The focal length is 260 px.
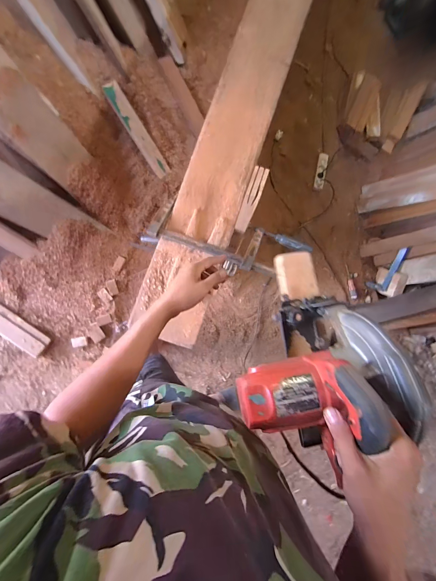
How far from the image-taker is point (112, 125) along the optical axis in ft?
4.005

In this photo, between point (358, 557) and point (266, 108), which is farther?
point (266, 108)

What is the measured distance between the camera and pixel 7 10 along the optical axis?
0.859 metres

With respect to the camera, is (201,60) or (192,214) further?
(201,60)

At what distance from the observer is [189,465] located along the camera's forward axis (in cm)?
24.0

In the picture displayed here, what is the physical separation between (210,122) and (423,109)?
5.092 feet

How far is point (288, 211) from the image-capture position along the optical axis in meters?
1.523

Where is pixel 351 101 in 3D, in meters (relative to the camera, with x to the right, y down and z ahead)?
(0.776, -1.102, 1.521)

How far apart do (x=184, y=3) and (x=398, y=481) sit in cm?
190.6

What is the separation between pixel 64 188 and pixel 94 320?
62.7 centimetres

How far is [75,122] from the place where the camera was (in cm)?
114.2

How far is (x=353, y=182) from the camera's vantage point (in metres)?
1.511

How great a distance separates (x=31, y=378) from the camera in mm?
1289

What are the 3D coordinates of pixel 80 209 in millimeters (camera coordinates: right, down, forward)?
(-607, -356, 1152)

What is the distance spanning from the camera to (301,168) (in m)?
1.582

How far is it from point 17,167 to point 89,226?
31.5 centimetres

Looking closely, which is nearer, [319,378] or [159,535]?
[159,535]

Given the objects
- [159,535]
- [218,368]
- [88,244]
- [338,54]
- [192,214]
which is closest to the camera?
[159,535]

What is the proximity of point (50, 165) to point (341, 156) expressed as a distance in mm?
1478

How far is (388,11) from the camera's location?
1.832m

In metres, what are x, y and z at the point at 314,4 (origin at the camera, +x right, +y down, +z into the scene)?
(0.623, -1.849, 1.690)

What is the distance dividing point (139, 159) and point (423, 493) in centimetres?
229.0

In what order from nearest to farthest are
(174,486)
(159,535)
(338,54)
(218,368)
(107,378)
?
(159,535) < (174,486) < (107,378) < (218,368) < (338,54)
